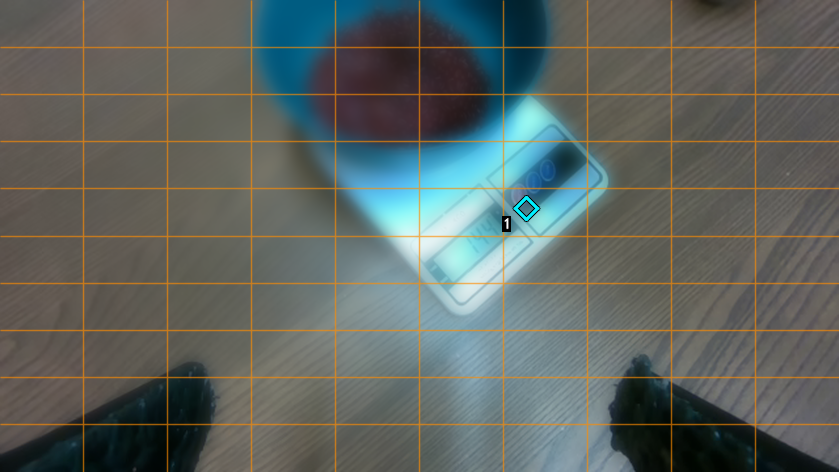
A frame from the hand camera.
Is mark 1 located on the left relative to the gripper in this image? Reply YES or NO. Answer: NO
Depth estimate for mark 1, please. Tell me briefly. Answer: Close to 0.295 m.
